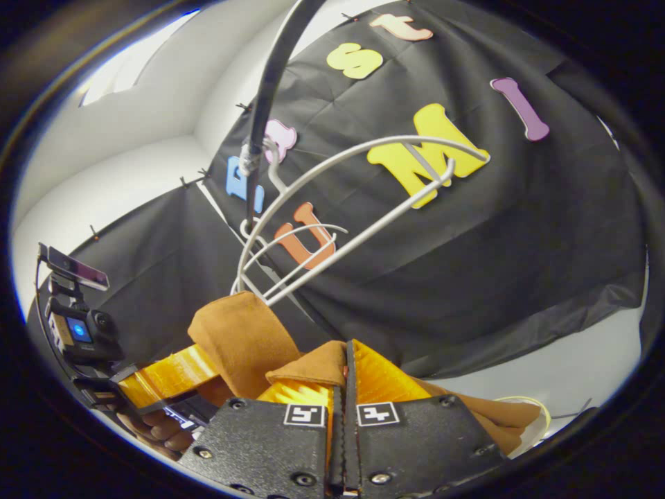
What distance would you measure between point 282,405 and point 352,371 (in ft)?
0.141

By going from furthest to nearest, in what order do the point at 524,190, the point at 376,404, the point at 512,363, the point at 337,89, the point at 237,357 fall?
the point at 512,363
the point at 337,89
the point at 524,190
the point at 237,357
the point at 376,404

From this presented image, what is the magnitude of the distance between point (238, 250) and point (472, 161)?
100.8 cm

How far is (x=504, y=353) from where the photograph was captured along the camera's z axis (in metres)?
0.831

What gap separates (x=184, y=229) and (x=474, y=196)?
1320mm

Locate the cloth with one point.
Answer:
(243, 333)

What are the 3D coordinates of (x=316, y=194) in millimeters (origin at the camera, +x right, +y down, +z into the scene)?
(-65, -257, 885)

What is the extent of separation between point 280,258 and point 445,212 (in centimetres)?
84.3

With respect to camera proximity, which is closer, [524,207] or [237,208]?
[524,207]

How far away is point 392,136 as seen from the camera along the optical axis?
65.3cm

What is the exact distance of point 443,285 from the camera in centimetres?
80.2

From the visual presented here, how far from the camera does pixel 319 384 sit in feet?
0.269

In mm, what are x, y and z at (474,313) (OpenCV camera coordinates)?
(628, 321, 801)

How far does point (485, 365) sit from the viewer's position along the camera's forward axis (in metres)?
0.894

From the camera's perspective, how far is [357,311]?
3.386 feet

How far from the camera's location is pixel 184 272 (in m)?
1.028

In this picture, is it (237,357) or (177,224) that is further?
(177,224)

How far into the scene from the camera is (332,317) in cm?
113.1
